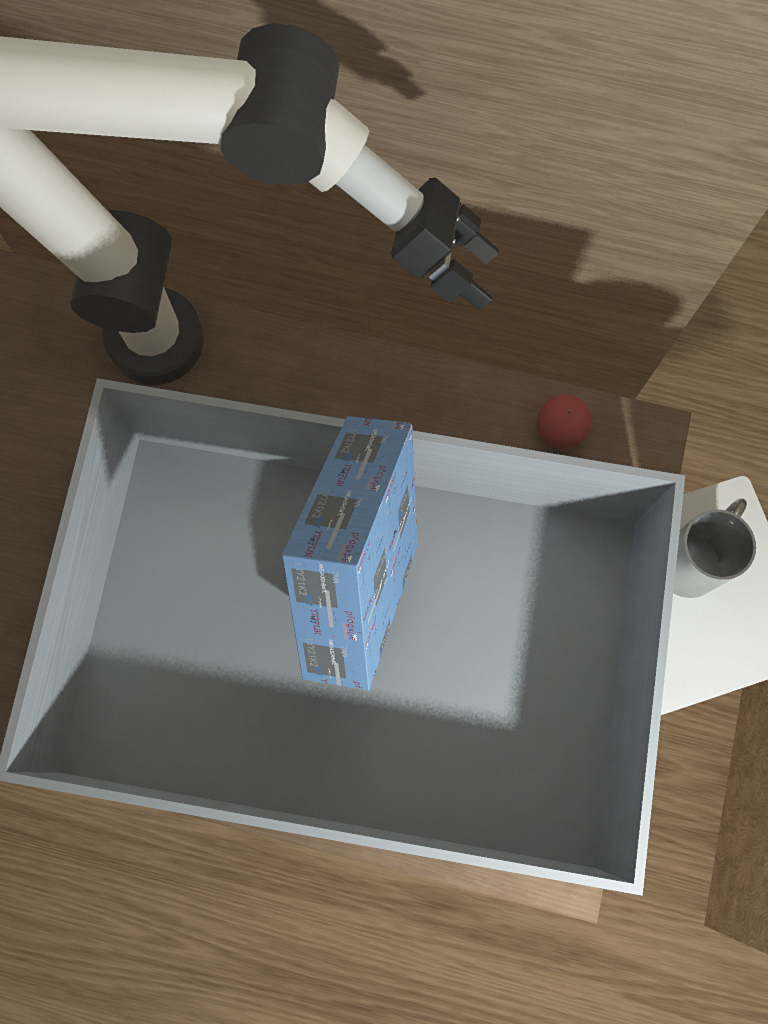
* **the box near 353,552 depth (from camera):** 839 mm.
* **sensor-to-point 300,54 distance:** 842 mm.
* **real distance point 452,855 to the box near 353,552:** 308 mm.
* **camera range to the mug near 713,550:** 1180 mm.
